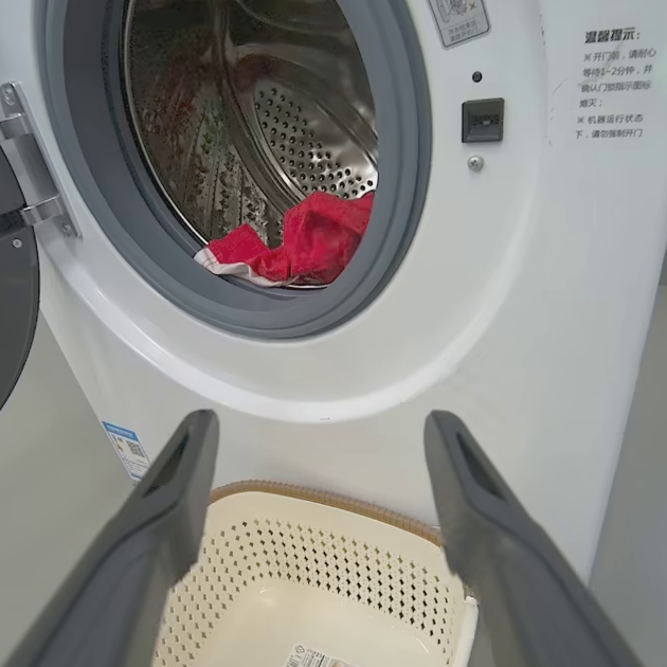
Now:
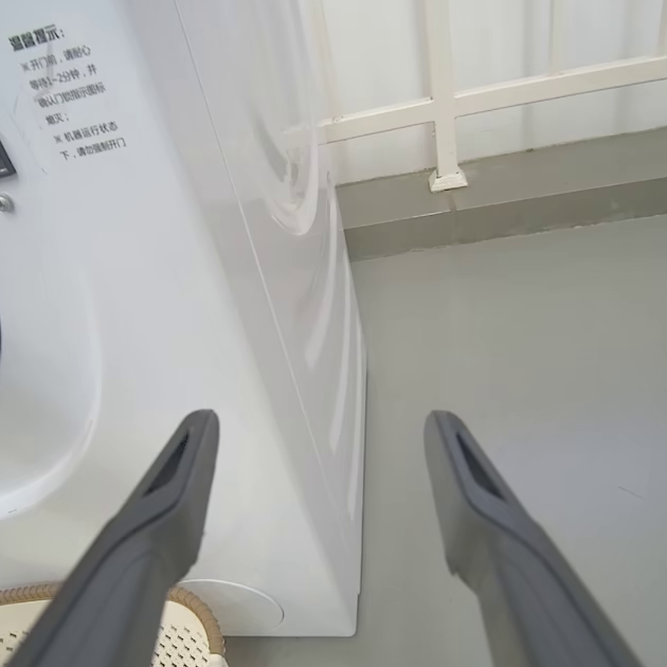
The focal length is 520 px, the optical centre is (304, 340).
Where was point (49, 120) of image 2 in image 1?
[582, 103]
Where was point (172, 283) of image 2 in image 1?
[612, 261]
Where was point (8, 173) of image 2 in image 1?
[496, 139]
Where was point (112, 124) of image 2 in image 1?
[639, 116]
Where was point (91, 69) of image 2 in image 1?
[647, 68]
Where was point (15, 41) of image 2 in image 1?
[591, 35]
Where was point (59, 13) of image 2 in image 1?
[647, 18]
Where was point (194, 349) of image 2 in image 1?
[595, 324]
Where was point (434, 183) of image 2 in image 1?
out of view
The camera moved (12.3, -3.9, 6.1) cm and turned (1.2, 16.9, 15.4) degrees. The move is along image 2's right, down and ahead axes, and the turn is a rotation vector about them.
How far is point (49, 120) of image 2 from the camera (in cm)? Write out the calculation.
In image 1: (582, 103)
Lens distortion: small
Without the rotation = (582, 103) rotated by (-1.2, -16.9, -15.4) degrees = (345, 96)
Disparity in x = 345 - 49 = 296 px
Pixels from centre = 345 - 304 = 41 px
Depth = (focal length * move right - pixels from centre * move ahead) / disparity = (520 * 12.3 - 41 * 6.1) / 296 = (6396 - 250.1) / 296 = 6145.9 / 296 = 20.8 cm
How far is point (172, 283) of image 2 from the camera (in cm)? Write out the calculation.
In image 1: (612, 261)
Lens distortion: small
Without the rotation = (612, 261) rotated by (-1.2, -16.9, -15.4) degrees = (406, 229)
Disparity in x = 406 - 172 = 234 px
Pixels from centre = 406 - 304 = 102 px
Depth = (focal length * move right - pixels from centre * move ahead) / disparity = (520 * 12.3 - 102 * 6.1) / 234 = (6396 - 622.2) / 234 = 5773.8 / 234 = 24.7 cm
